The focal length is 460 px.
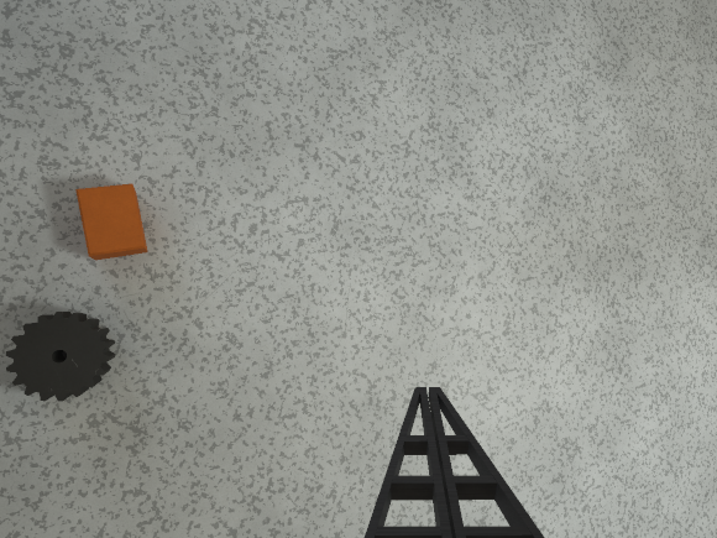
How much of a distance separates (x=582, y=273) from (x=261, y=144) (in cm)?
26.1

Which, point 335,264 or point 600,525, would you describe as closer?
point 335,264

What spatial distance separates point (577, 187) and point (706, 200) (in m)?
0.155

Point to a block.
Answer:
(111, 222)

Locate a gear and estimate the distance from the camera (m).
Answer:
[47,361], 0.218 m

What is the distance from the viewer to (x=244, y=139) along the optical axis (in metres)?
0.279

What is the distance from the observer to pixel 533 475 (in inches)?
12.91

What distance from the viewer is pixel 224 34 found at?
0.281m

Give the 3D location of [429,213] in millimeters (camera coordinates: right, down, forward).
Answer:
(49, -39, 318)

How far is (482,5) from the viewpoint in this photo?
0.351 meters

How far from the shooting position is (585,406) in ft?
1.148

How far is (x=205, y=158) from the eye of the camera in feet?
0.887

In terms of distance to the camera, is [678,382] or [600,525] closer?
[600,525]

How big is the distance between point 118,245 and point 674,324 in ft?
1.398

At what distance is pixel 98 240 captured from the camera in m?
0.230

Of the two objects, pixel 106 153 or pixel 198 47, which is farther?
pixel 198 47

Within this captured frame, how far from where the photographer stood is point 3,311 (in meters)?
0.231

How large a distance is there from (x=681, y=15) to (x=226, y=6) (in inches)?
16.69

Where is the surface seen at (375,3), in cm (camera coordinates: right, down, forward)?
(1.2, -18.4, 31.9)
